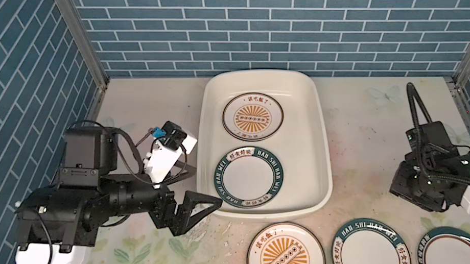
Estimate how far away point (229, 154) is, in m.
1.019
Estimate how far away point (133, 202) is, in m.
0.534
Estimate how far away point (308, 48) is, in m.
1.179
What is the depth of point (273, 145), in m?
1.063
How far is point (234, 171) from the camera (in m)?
0.999
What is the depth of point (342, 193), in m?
0.979
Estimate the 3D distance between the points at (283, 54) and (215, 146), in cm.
37.0
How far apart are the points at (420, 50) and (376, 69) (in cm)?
14.6
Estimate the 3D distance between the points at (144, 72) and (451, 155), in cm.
97.3
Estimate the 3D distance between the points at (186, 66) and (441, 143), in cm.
84.9
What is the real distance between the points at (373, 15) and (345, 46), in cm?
13.1
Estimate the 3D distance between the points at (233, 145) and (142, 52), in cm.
43.6
